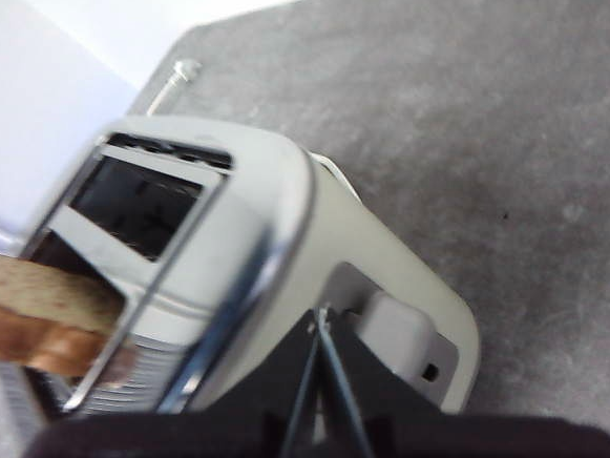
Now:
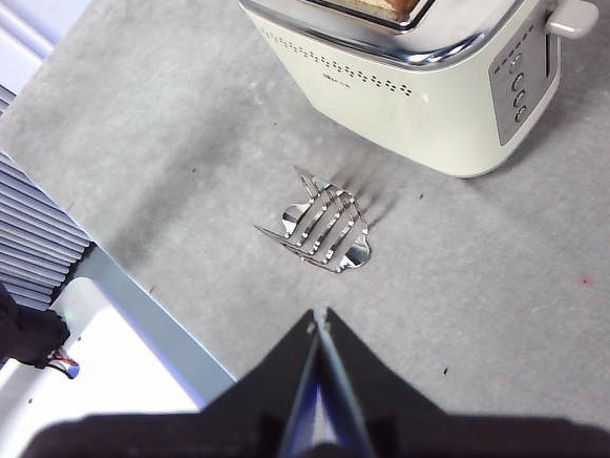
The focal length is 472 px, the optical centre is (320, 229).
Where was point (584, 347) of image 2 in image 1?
out of view
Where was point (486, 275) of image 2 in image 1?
out of view
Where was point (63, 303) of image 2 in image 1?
out of view
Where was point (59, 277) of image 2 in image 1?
out of view
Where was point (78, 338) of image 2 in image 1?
out of view
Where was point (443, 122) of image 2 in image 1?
out of view
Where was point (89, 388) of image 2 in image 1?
out of view
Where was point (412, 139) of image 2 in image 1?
out of view
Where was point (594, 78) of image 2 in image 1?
[545, 331]
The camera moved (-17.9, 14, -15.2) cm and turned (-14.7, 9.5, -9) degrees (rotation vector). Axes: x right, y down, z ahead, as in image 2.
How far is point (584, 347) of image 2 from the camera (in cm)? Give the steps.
Match in image 1: out of view, so can't triangulate
Depth ≈ 36.4 cm
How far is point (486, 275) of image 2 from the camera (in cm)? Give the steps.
Match in image 1: out of view, so can't triangulate
Depth ≈ 41.3 cm
